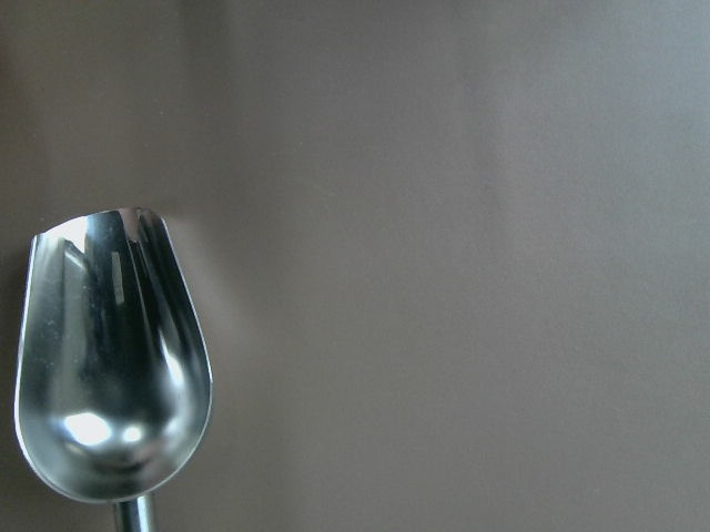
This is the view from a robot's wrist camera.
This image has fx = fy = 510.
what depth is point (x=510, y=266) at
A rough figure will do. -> about 287 mm
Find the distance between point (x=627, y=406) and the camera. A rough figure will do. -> about 291 mm
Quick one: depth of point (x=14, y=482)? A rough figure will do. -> about 284 mm
